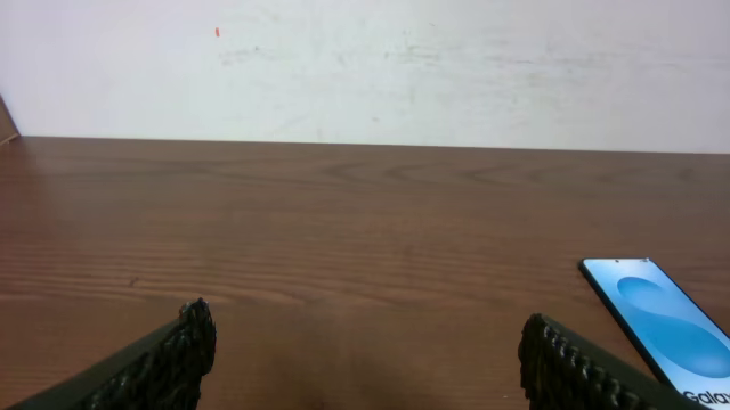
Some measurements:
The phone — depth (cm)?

29

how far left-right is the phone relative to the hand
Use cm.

right: 24

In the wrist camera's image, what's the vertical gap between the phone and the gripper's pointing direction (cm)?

down: 15

